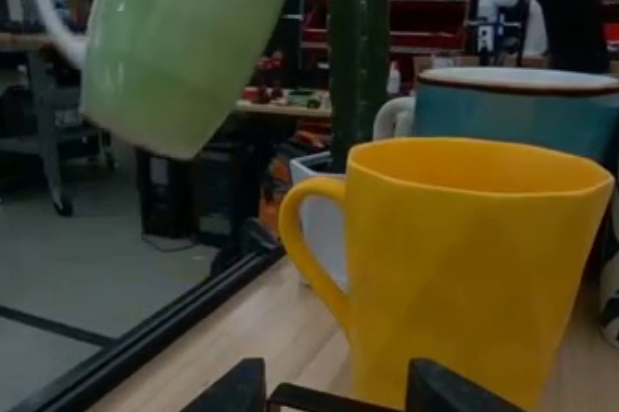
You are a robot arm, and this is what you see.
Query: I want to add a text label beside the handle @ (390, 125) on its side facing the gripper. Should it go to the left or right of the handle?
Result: left
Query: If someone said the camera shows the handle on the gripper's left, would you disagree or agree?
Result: disagree
